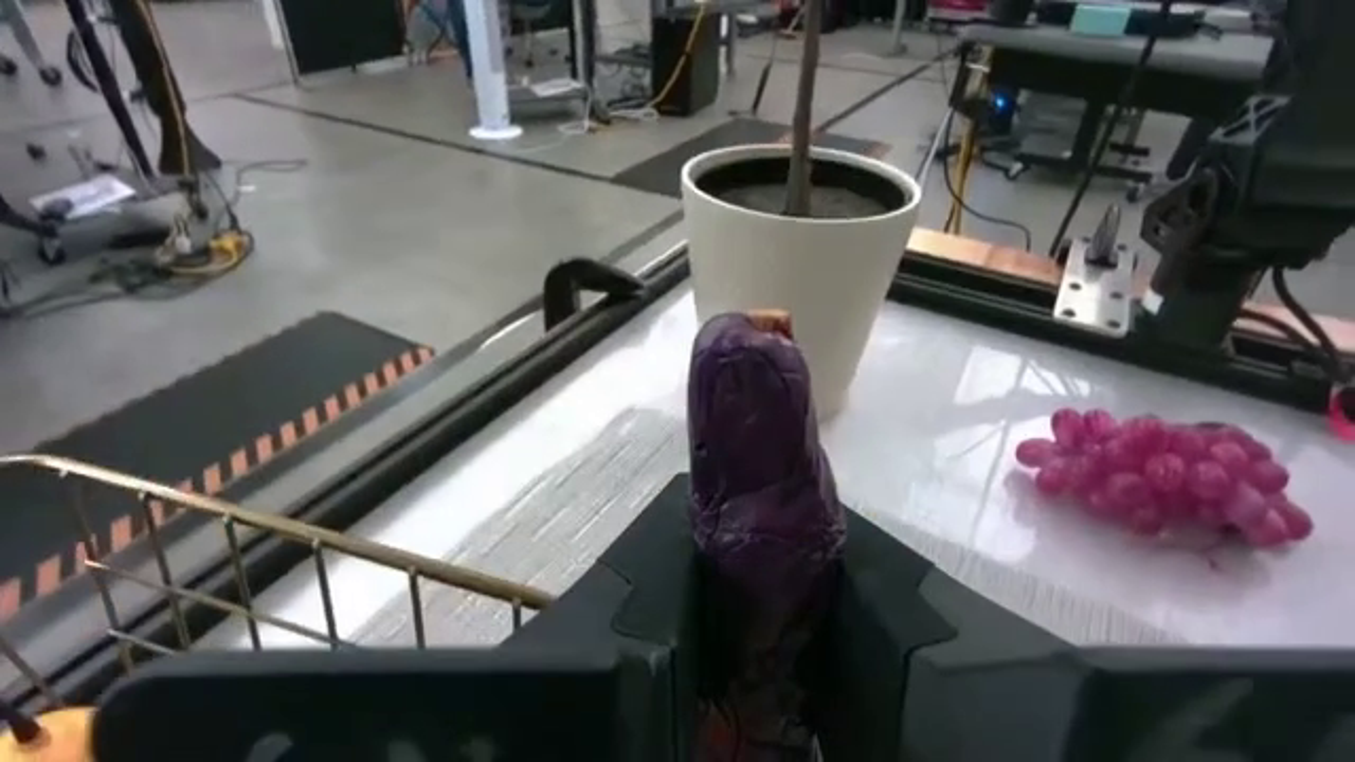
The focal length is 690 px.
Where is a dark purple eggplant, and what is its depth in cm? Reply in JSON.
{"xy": [763, 475], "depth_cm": 8.1}
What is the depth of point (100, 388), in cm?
180.2
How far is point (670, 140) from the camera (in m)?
3.661
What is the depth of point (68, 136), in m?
2.857
